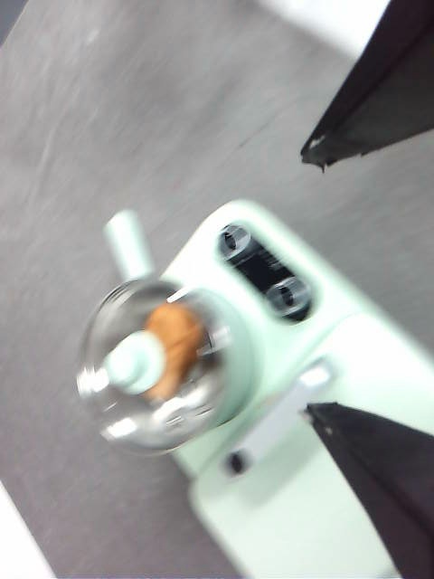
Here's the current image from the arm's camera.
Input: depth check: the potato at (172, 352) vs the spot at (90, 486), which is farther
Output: The farther one is the spot at (90, 486).
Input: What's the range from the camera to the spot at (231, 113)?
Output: Its depth is about 51.6 cm.
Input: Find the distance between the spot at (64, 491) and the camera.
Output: I'd say 57.8 cm.
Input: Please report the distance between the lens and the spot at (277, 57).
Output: It's about 49.5 cm away.
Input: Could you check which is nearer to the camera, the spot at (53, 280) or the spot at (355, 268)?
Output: It looks like the spot at (355, 268) is nearer.
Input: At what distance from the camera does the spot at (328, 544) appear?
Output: Approximately 35.4 cm.
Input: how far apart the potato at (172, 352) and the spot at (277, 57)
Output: Approximately 37.4 cm.
